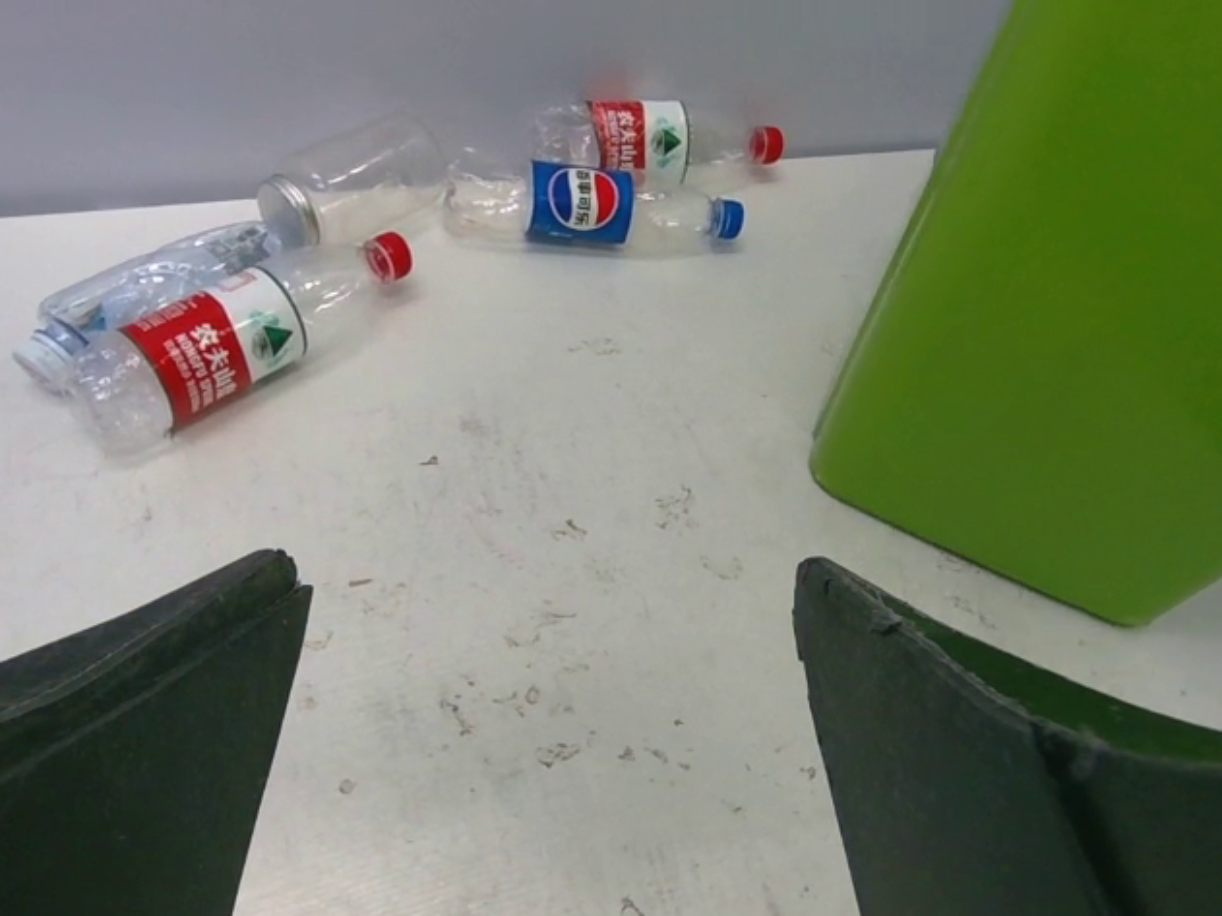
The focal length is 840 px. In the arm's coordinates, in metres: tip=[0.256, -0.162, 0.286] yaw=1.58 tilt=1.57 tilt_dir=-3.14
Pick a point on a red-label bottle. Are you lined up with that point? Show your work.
Red-label bottle: at (213, 337)
Going straight down, the gripper lands at: (463, 913)
Error right in the image ≈ -0.168 m
Error up in the image ≈ 0.276 m
Image right, in the arm's axes = (cos(yaw), sin(yaw)) = (cos(1.58), sin(1.58)) = (-0.009, 1.000)
Image up, in the arm's axes = (-sin(yaw), cos(yaw)) = (-1.000, -0.009)
Move = error right * image right + error up * image up = -0.168 * (-0.009, 1.000) + 0.276 * (-1.000, -0.009) = (-0.274, -0.170) m
New position = tip + move = (0.256, -0.162) + (-0.274, -0.170) = (-0.018, -0.332) m
Distance to move = sqrt((-0.274)^2 + (-0.170)^2) = 0.322 m
Lined up (within 0.02 m)? 0.322 >= 0.02, so no
